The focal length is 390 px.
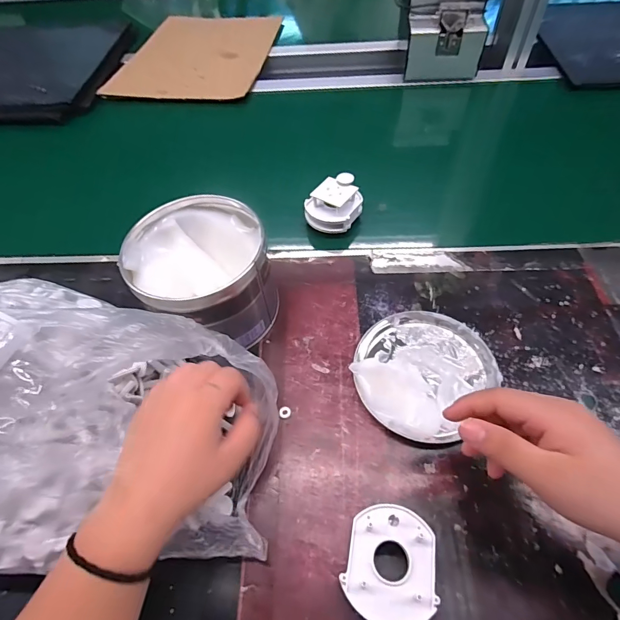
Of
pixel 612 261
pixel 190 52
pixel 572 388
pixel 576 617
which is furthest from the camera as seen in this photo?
pixel 190 52

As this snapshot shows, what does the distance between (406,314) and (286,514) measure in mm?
217

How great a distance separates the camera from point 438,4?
2.099ft

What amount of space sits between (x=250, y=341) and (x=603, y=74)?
0.742 meters

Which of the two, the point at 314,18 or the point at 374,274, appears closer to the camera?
the point at 374,274

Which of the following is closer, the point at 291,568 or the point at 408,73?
the point at 291,568

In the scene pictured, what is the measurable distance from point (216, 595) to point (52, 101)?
796 millimetres

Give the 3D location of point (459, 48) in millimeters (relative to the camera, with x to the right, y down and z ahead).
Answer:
(249, -435, 653)

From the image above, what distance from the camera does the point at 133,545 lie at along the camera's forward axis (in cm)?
23.4

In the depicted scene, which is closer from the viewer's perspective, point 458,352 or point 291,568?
point 291,568

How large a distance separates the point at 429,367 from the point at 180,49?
847mm

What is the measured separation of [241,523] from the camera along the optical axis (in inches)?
11.61

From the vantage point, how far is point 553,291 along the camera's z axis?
1.373 feet

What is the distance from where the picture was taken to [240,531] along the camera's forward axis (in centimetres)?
29.3

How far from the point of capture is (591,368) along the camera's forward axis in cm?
36.8

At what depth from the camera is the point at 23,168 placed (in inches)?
35.61

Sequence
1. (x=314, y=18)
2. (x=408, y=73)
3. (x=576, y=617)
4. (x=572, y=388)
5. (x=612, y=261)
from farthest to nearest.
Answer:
(x=314, y=18) → (x=408, y=73) → (x=612, y=261) → (x=572, y=388) → (x=576, y=617)

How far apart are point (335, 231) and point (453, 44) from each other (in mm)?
432

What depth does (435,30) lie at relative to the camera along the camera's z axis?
638 mm

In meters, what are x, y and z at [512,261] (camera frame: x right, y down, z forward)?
(0.230, -0.055, 0.447)

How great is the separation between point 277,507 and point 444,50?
28.49 inches

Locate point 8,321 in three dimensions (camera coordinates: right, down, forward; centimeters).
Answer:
(-20.6, 0.8, 26.9)

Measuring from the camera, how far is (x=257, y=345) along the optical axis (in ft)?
1.321
